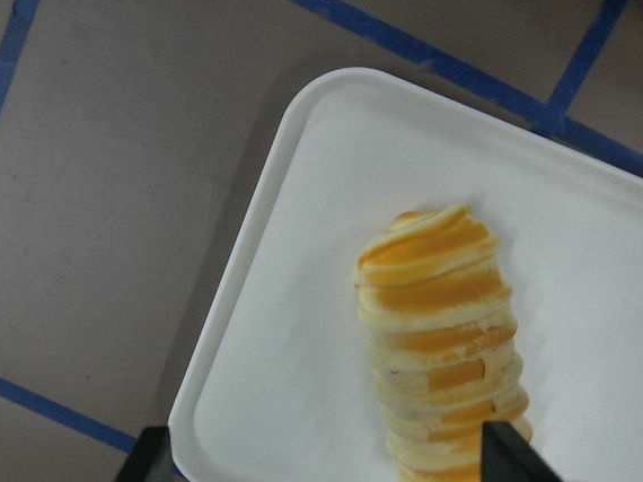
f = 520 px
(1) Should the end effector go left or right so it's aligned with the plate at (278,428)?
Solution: That's left.
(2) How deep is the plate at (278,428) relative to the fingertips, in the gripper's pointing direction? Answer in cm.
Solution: That'd be 10.6cm.
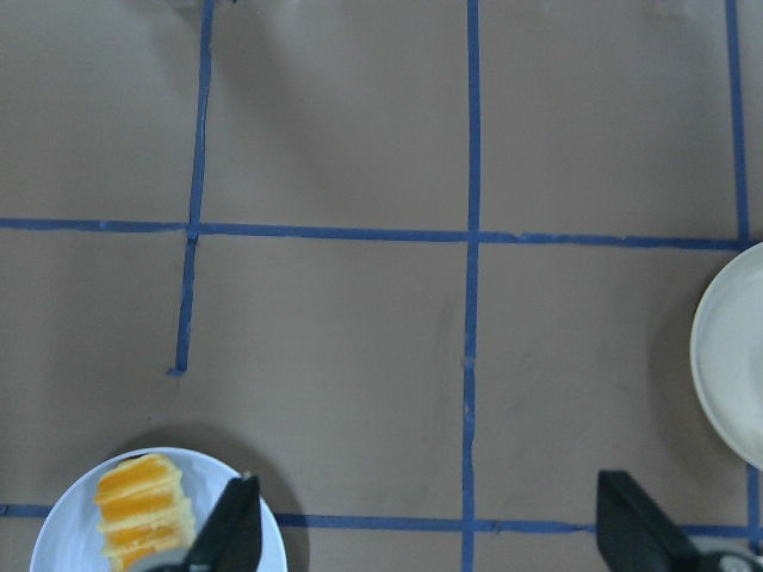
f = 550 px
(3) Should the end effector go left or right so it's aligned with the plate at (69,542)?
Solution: That's left.
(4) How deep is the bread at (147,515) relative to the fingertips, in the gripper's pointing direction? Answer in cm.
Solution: That'd be 23.7cm.
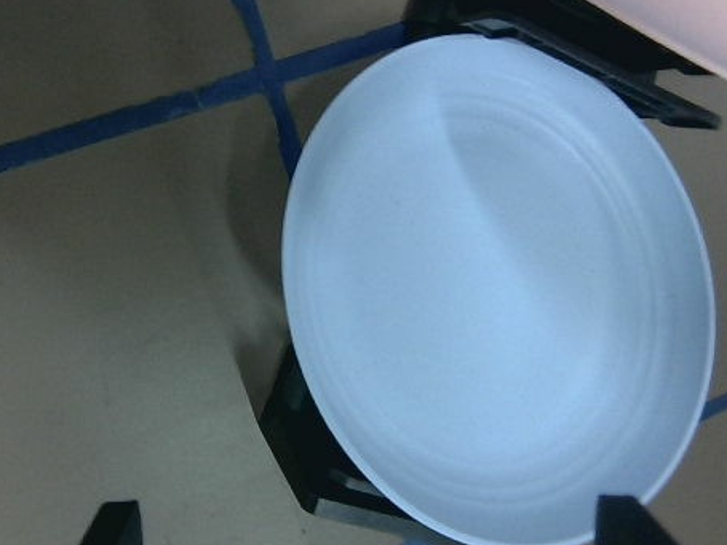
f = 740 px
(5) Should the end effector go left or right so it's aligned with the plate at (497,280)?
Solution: That's right.
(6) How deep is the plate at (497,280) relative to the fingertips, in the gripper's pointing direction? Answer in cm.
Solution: That'd be 17.0cm.
